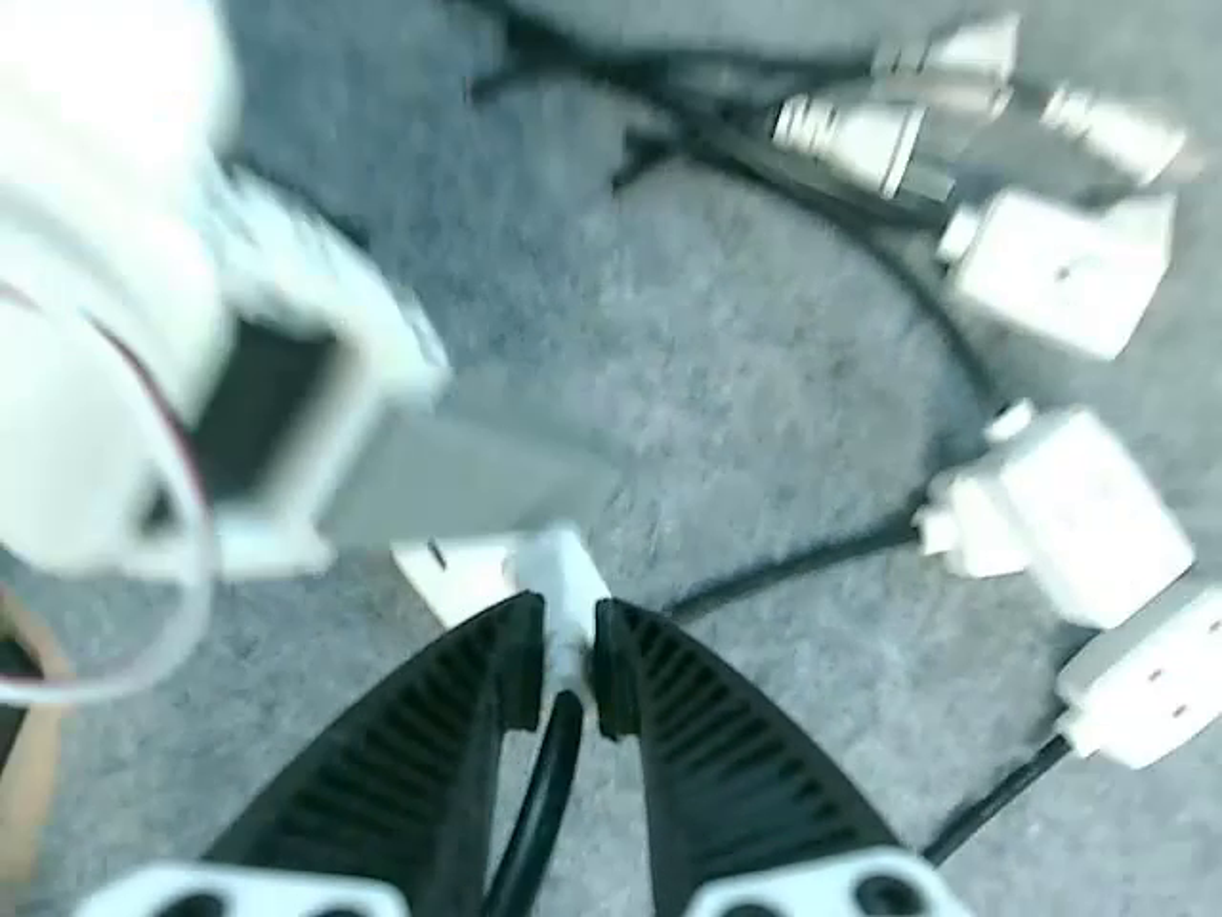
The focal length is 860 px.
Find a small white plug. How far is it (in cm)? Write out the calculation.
Position in the image: (867, 142)
Edge pixels: (778, 116), (912, 156)
Size in the image = sqrt((912 - 778)**2 + (156 - 116)**2) = 140 px
Physical size ~ 4.1 cm
Distance from the camera = focal length * physical size / size in the image = 860 * 4.1 / 140 = 25.2 cm
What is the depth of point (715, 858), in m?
0.082
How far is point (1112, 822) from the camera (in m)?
0.249
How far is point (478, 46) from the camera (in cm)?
25.3
